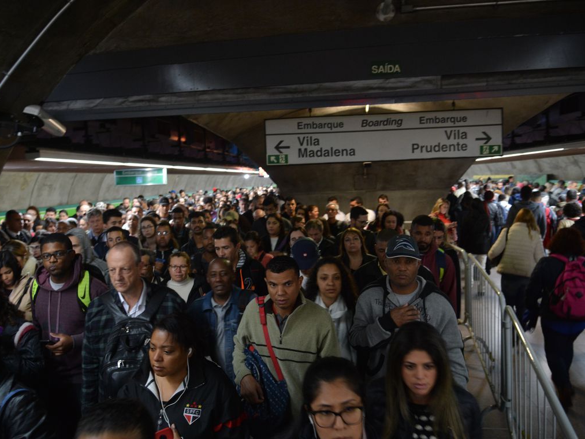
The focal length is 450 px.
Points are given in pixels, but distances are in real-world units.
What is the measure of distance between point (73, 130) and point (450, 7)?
8967mm

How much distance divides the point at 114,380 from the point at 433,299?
2.08 meters

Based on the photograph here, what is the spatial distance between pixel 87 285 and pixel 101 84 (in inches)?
114

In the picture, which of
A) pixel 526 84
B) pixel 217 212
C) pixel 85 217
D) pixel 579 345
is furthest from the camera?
pixel 217 212

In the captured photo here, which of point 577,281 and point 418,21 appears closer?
point 577,281

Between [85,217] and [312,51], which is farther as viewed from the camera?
[85,217]

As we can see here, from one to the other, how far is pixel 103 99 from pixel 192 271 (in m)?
2.34

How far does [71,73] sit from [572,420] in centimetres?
658

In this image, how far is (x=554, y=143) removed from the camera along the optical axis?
45.5 feet

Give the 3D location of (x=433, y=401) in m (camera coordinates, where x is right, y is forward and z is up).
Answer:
(0.68, 2.19, -0.87)

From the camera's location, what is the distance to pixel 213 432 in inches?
93.3

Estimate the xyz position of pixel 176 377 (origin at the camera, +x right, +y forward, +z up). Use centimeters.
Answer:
(-63, 246, -86)

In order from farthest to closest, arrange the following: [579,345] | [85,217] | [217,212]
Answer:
[217,212]
[85,217]
[579,345]

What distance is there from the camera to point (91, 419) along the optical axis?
1800 mm

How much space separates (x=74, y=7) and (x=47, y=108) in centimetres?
191

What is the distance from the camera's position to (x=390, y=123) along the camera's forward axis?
7.09m

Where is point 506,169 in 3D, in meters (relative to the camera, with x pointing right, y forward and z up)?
(20.28, 43.52, 4.74)

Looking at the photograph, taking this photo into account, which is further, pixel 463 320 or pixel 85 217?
pixel 85 217

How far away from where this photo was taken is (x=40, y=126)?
5038mm

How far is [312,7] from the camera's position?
5.34 metres

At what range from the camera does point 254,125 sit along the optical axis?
1182 cm

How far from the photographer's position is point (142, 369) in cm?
252

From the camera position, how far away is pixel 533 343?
6115 mm
